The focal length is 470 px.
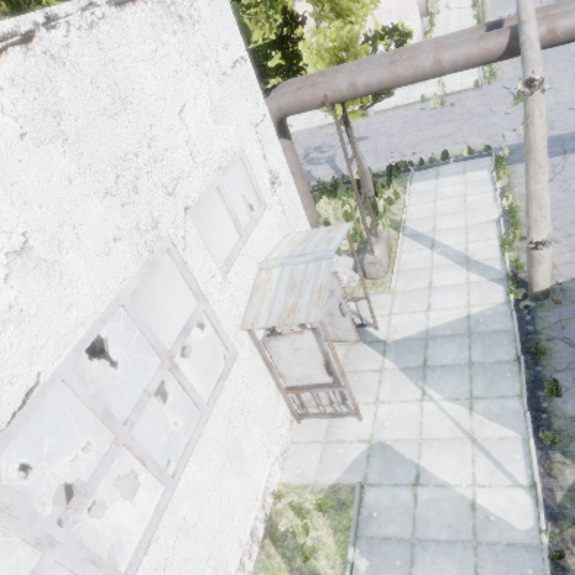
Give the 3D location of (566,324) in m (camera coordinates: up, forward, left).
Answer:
(-0.81, 9.59, -6.13)

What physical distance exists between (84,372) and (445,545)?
1122 cm

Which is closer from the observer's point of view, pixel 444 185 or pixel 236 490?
pixel 236 490

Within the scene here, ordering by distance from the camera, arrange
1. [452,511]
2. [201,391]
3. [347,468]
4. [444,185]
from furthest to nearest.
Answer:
1. [444,185]
2. [201,391]
3. [347,468]
4. [452,511]

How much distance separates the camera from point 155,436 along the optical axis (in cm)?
1142

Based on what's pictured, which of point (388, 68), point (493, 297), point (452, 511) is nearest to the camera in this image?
point (452, 511)

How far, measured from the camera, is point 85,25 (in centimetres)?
645

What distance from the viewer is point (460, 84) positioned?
25.9 m

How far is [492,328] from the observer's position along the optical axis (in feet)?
34.3

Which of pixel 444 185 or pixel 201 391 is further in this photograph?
pixel 444 185

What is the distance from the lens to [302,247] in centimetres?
987

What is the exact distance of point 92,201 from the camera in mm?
6052

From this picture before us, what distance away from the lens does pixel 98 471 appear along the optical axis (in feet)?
17.9

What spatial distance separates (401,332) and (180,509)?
22.7 ft

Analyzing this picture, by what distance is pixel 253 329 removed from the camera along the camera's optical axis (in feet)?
29.9

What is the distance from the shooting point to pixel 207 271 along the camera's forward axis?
799 centimetres

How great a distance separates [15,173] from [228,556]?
6125mm

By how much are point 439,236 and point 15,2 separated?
49.7 ft

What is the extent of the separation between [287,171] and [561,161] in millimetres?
10135

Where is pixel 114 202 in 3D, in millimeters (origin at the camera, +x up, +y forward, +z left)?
(1019, 6373, 2133)

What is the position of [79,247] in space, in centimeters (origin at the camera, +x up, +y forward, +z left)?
(40, 575, 233)

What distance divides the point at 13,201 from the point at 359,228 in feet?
40.2
